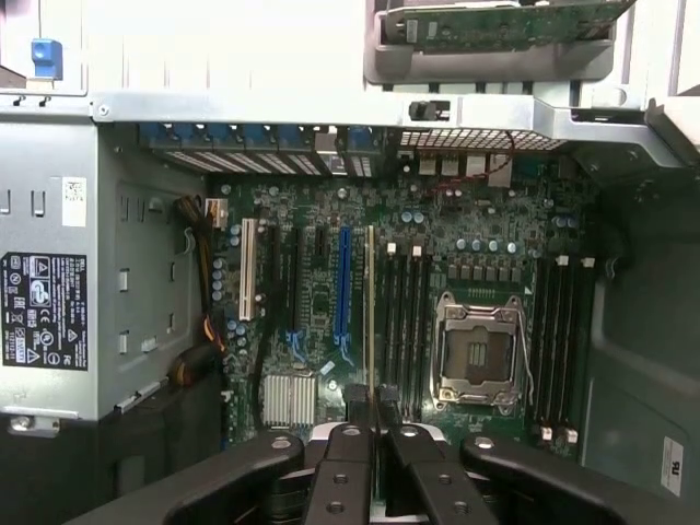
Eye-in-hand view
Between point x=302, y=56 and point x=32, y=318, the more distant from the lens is point x=302, y=56.
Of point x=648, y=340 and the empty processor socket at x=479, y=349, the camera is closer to point x=648, y=340.
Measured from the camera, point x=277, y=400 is 37.4 cm away.
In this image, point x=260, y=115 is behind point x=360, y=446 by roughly 11.5 cm.
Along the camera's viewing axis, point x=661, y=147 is 21.8 cm out.
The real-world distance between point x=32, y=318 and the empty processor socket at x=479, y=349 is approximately 31.5 cm.
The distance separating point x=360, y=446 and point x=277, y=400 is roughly 29.1 cm.
